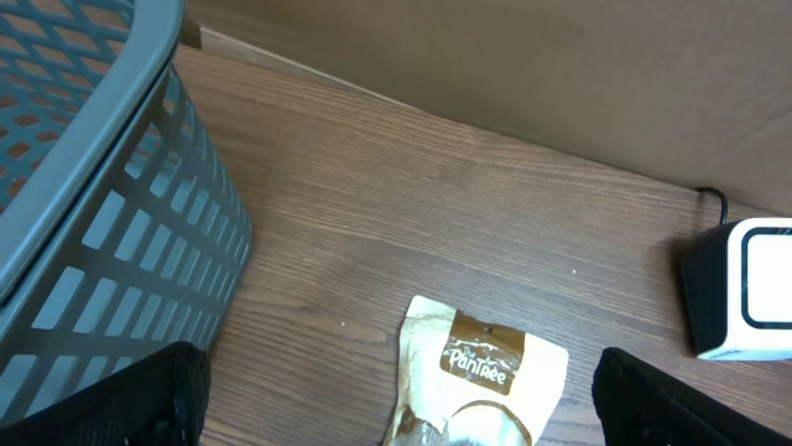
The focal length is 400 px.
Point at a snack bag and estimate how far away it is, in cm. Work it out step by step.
Pixel: (483, 372)
Edges: (398, 370), (561, 393)
Span in pixels = sqrt((561 - 398)^2 + (393 - 370)^2) = 165 px
Real span: about 14.9 cm
Depth = focal length * real span / span in pixels = 400 * 14.9 / 165 = 36.1 cm
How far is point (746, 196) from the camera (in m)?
0.432
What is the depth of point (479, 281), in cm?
40.7
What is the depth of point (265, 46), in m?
0.509
